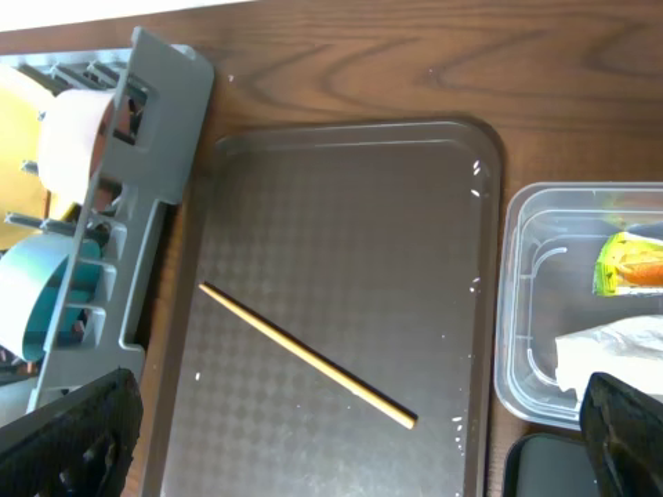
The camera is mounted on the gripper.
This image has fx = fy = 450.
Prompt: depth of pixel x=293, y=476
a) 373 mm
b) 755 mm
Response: a)

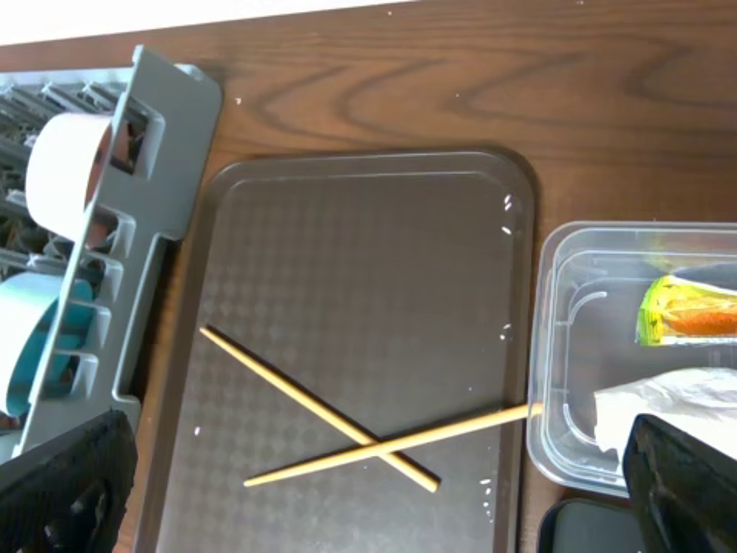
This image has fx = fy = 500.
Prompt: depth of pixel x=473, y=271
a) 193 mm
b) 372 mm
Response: b)

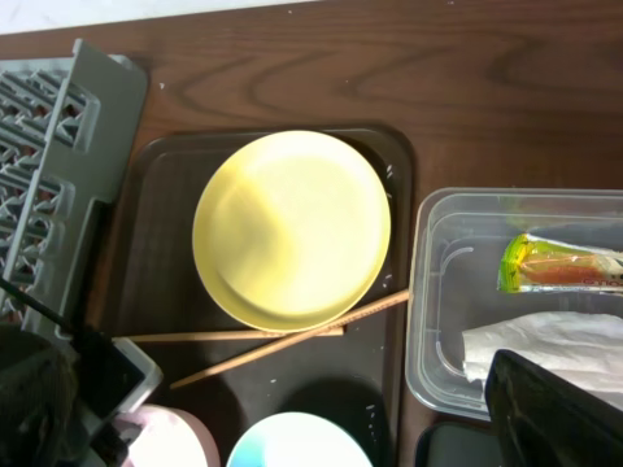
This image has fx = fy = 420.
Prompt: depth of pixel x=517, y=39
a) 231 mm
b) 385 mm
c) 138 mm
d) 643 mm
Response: b)

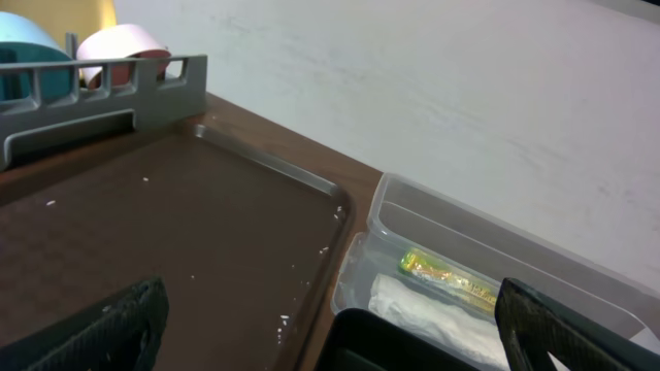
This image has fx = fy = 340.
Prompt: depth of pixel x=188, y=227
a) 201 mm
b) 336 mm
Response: b)

